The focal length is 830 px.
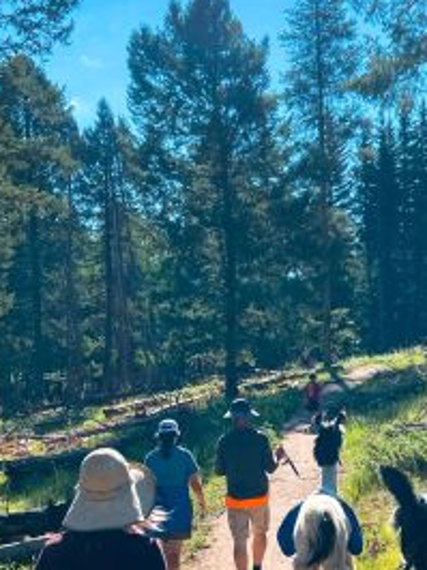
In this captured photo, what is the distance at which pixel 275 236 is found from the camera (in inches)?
1135

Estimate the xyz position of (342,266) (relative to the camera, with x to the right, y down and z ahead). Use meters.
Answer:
(5.88, -0.78, 38.00)

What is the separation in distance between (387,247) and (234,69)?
25664 mm

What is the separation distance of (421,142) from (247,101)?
2886 centimetres

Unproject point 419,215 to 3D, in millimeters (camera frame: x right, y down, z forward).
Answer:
(12989, -4306, 52654)

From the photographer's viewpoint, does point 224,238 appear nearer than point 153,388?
Yes

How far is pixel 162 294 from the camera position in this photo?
42809 mm

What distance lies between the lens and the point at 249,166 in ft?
90.5

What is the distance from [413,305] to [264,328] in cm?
2552

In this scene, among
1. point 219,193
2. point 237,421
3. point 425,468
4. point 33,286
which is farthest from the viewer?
point 33,286

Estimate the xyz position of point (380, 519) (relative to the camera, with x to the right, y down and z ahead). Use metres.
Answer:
(2.28, 3.19, 10.88)

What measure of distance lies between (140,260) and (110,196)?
38.3ft

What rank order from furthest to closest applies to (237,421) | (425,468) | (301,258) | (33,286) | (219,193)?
(33,286) → (301,258) → (219,193) → (425,468) → (237,421)

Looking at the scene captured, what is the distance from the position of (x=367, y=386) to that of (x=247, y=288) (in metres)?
5.54

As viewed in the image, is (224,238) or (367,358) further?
(367,358)

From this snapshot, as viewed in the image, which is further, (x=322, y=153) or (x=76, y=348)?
(x=76, y=348)

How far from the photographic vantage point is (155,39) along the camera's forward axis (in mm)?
28893

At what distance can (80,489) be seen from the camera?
12.0 ft

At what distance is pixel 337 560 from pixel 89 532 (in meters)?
3.84

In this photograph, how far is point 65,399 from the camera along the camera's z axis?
137 feet

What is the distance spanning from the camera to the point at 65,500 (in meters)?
13.9

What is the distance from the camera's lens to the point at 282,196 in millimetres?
30827

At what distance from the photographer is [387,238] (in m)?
50.9
